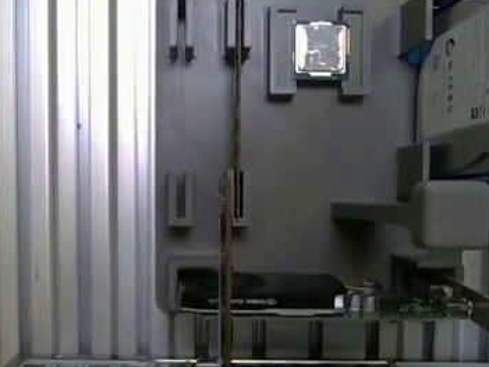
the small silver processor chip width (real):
34 mm
